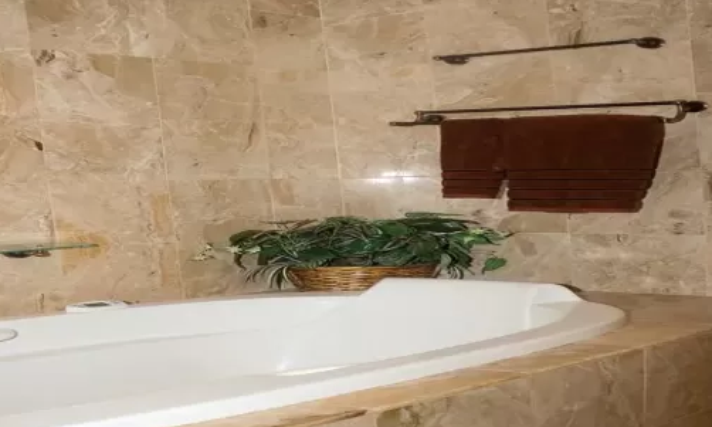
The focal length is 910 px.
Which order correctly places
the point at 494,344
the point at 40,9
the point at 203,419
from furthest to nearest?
the point at 40,9 > the point at 494,344 > the point at 203,419

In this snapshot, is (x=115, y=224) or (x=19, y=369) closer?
(x=19, y=369)

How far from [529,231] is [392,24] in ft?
2.64

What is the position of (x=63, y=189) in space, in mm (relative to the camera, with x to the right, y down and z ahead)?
(-818, -67, 2508)

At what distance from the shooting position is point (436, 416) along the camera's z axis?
4.69 ft

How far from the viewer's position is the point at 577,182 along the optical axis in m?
2.55

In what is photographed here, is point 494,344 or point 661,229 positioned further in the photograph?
point 661,229

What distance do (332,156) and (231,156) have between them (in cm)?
36

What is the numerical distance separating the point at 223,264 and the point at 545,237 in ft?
3.28

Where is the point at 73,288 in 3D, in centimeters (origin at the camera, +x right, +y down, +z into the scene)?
(-80, 21, 252)

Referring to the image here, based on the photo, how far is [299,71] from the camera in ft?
10.0

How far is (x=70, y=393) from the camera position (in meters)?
2.16

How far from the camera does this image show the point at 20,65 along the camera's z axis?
2.43 meters

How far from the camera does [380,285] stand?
2.47 metres

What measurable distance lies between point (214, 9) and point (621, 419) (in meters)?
1.83

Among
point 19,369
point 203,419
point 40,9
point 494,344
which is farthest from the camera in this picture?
point 40,9

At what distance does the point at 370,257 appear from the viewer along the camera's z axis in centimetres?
271

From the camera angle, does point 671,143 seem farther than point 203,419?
Yes

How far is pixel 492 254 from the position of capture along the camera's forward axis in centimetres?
284

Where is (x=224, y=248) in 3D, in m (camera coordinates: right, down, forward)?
(-0.41, 0.11, 2.85)

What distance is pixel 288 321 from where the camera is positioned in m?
2.51

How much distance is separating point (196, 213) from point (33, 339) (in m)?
0.75

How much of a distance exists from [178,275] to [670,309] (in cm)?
141
